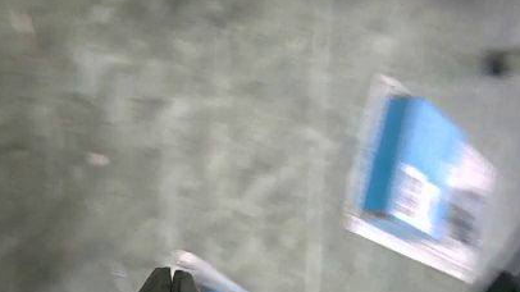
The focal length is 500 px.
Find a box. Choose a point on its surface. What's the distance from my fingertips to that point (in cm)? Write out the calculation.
Where the fingertips would meet: at (174, 282), depth ≈ 14.9 cm
Box: at (419, 147), depth ≈ 31.7 cm
Forward = object depth - fingertip depth = 31.7 - 14.9 = 16.8 cm
Right of the fingertips ≈ 14.9 cm
Down from the fingertips ≈ -6.5 cm
Straight-line distance = √(forward² + right² + down²) = √(16.8² + 14.9² + (-6.5)²) = 23.4 cm
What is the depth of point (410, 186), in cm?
31.5
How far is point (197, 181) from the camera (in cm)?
23.4
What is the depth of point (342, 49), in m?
0.292
